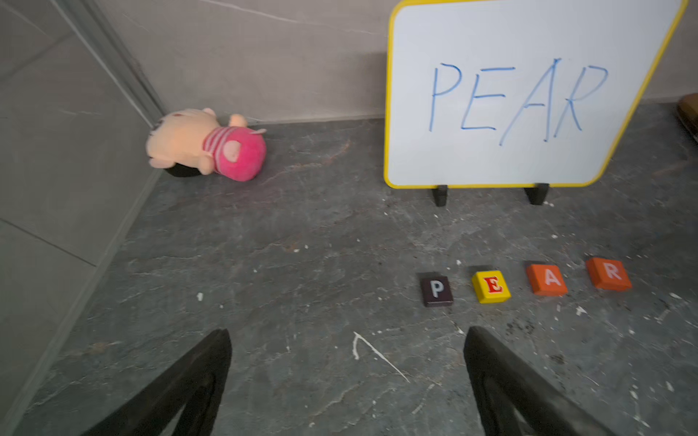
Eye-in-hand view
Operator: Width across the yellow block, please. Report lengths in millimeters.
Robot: 34 mm
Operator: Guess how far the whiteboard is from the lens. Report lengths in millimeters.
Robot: 289 mm
